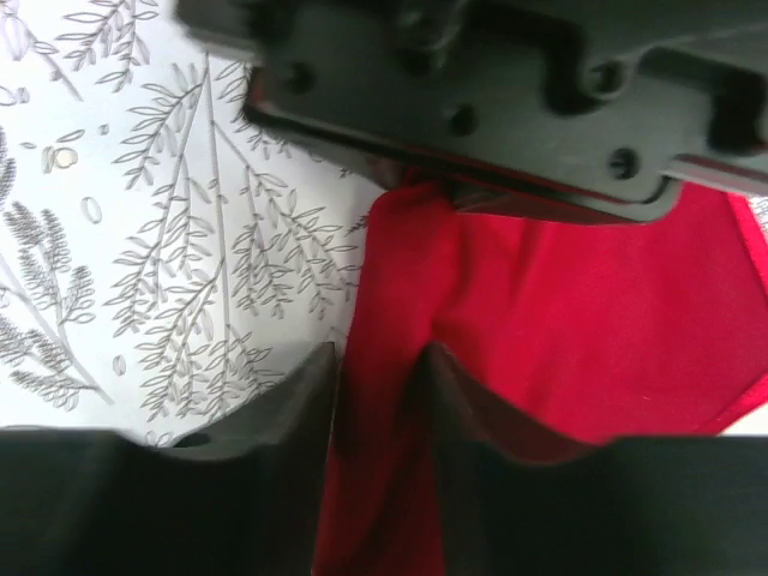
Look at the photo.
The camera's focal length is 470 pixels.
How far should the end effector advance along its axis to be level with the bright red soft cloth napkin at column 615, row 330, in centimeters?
2.0 cm more.

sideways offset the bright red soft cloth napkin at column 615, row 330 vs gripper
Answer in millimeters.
It comes to 87 mm right.

